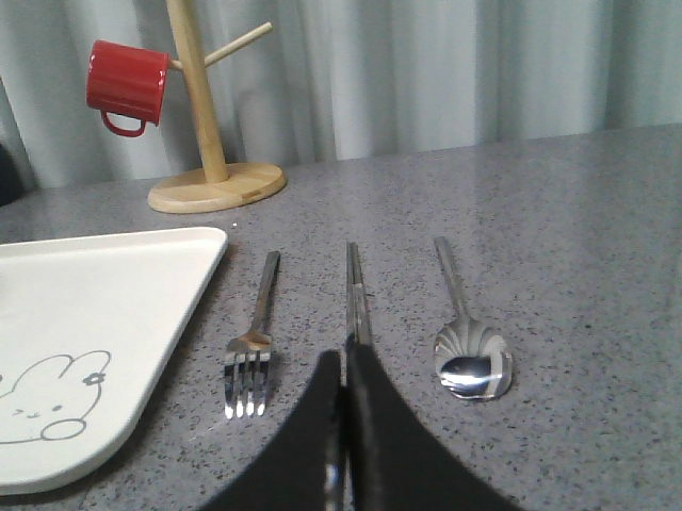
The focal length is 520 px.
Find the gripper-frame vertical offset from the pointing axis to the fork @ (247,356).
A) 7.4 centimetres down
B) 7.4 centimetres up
A
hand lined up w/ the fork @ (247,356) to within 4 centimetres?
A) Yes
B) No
B
